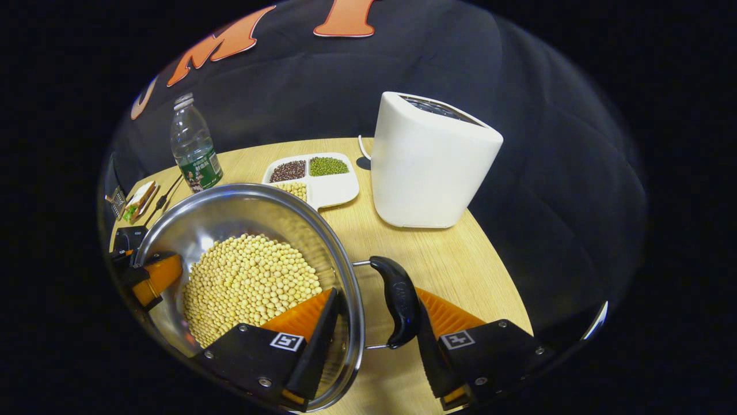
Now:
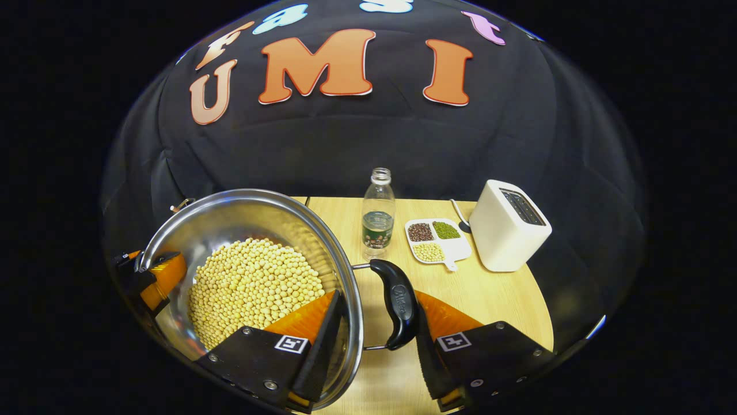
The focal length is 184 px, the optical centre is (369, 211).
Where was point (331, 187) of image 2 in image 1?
[225, 145]
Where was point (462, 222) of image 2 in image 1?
[362, 157]
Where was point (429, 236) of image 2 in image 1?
[298, 175]
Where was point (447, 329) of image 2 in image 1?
on the gripper
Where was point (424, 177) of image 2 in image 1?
[324, 117]
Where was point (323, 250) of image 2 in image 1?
moved
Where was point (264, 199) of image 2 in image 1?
moved
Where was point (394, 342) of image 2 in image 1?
on the gripper
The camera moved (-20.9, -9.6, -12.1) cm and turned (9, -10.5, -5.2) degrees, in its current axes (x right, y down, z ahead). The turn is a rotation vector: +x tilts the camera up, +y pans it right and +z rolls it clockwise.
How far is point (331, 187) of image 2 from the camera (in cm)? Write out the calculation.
In image 1: (225, 145)
Lens distortion: too large to triangulate
Depth: about 62.1 cm
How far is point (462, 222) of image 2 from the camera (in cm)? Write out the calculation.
In image 1: (362, 157)
Lens distortion: too large to triangulate
Depth: about 49.8 cm
